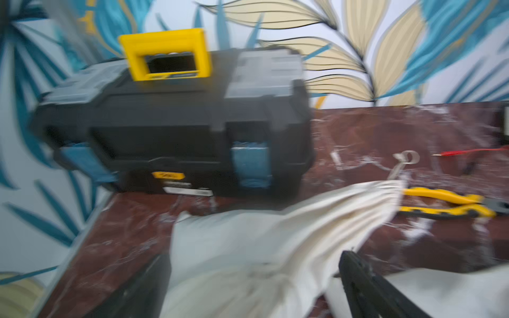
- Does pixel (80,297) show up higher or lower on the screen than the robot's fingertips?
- lower
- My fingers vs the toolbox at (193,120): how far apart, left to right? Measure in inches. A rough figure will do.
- left 3in
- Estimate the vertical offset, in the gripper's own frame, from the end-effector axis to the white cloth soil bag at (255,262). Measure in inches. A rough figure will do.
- down 3in
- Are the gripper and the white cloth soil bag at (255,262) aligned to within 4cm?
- no
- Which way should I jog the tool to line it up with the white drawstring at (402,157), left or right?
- right
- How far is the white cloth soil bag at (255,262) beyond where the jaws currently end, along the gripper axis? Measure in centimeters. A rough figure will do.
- 5cm
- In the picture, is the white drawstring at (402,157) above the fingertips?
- yes
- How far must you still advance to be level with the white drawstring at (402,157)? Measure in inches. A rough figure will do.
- 10in
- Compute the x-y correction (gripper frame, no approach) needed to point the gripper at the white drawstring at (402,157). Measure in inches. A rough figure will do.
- right 12in / down 3in
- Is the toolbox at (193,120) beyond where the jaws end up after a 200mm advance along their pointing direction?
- no
